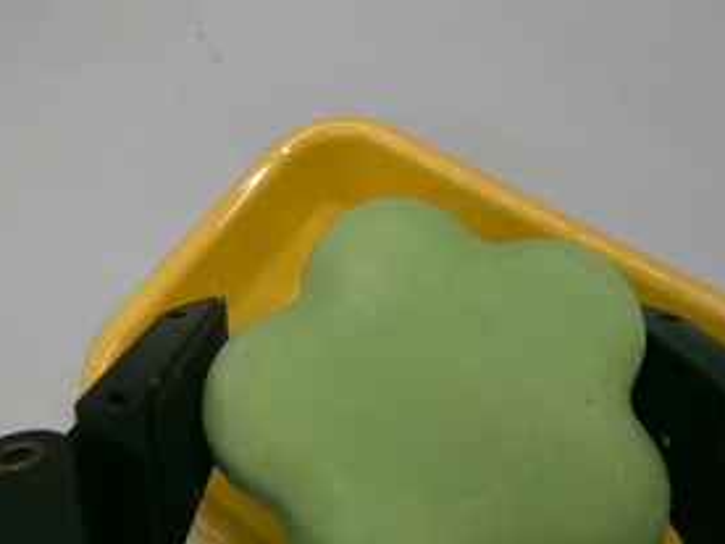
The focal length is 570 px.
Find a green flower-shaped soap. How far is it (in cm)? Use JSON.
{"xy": [421, 421], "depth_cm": 6.2}
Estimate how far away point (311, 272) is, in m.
0.072
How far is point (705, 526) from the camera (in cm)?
7.0
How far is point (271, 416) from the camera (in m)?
0.063
